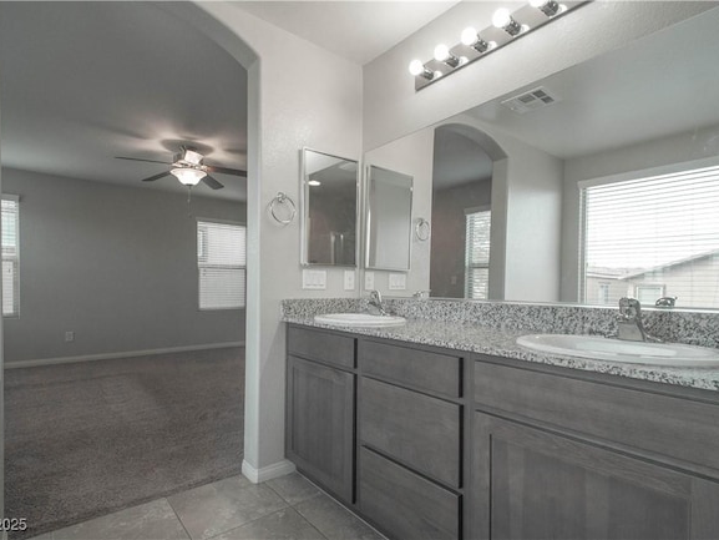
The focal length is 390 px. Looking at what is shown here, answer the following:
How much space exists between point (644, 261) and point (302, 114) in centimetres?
178

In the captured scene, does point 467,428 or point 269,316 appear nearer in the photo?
point 467,428

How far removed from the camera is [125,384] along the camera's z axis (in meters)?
3.91

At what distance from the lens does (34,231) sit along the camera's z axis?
15.5 feet

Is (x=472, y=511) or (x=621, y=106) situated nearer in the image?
(x=472, y=511)

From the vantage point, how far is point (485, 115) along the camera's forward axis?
186cm

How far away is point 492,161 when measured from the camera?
1.89 m

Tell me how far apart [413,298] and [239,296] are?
4.81 meters

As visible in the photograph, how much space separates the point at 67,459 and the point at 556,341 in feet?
8.80

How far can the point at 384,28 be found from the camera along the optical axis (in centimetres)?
211

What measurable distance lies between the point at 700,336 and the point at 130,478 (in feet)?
8.48

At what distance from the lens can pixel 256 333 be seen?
80.9 inches

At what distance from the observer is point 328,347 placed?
6.02ft

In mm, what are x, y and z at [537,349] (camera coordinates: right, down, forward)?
(499, 224, 1100)

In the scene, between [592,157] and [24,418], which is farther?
[24,418]

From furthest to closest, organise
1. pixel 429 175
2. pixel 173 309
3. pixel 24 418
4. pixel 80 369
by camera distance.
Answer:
pixel 173 309
pixel 80 369
pixel 24 418
pixel 429 175

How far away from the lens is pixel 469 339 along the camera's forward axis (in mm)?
1342

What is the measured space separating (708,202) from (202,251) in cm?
596

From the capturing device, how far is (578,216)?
1.57 m

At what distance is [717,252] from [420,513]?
1303 mm

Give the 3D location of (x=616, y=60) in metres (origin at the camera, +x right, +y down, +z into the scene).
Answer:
(0.94, -0.76, 1.43)

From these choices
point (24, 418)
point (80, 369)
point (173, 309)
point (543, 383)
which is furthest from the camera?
point (173, 309)

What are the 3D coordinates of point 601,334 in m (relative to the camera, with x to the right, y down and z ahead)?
(0.89, 0.24, 1.45)
